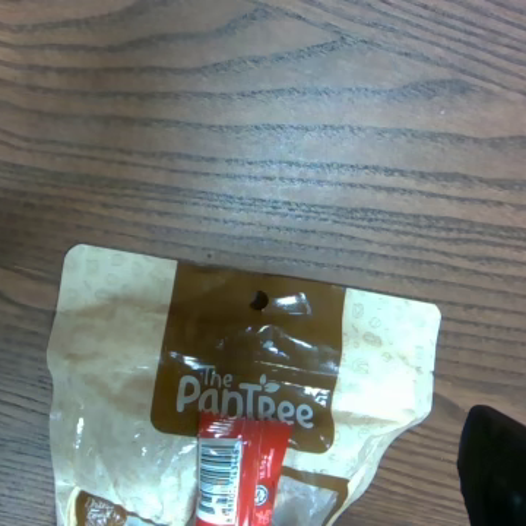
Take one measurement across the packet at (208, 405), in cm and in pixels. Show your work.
Physical span ≈ 14.3 cm
Opposite edges: (52, 382), (398, 435)
Span in the image = √((398 − 52)² + (435 − 382)²) = 350 px
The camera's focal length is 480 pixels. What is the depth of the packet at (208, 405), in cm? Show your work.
Distance = focal length × physical span / span in the image = 480 × 14.3 / 350 = 19.6 cm
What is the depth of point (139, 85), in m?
0.177
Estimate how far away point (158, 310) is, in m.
0.189
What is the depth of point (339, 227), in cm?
19.2
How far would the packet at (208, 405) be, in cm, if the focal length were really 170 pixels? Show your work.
Distance = focal length × physical span / span in the image = 170 × 14.3 / 350 = 6.9 cm
